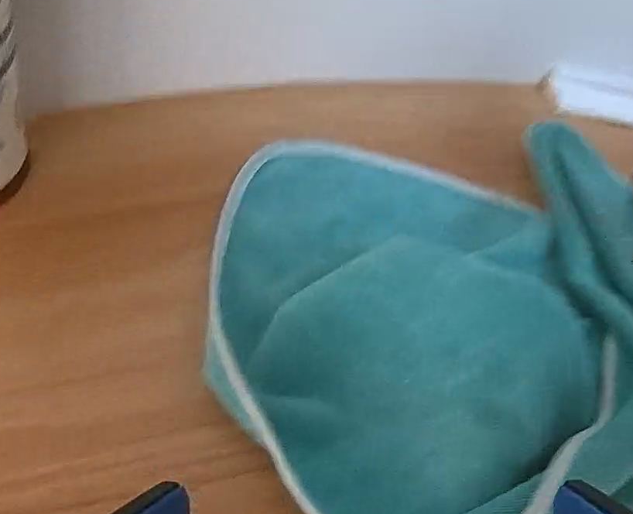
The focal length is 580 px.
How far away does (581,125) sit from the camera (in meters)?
0.436

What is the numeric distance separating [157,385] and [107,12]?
0.230 m

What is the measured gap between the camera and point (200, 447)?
0.264 meters

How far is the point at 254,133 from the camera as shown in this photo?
1.270 ft

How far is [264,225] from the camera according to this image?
0.340m

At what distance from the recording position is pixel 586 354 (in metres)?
0.311

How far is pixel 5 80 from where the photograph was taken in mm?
290

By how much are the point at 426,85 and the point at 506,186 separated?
10.7 centimetres

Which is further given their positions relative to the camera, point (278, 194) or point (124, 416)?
point (278, 194)

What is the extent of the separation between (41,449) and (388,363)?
0.183m

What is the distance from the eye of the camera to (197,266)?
0.322 metres

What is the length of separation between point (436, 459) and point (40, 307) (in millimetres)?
226

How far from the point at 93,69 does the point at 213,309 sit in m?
0.198

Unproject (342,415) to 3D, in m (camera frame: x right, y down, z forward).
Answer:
(0.012, 0.077, 0.276)

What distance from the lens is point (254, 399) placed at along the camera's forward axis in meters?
0.264

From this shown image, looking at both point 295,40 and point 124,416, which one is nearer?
point 124,416

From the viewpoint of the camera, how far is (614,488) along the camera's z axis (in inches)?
10.27

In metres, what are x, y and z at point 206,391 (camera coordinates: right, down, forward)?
(-0.055, 0.065, 0.281)

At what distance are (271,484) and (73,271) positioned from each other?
16.4cm

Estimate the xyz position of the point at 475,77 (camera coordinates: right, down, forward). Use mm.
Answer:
(122, -145, 438)
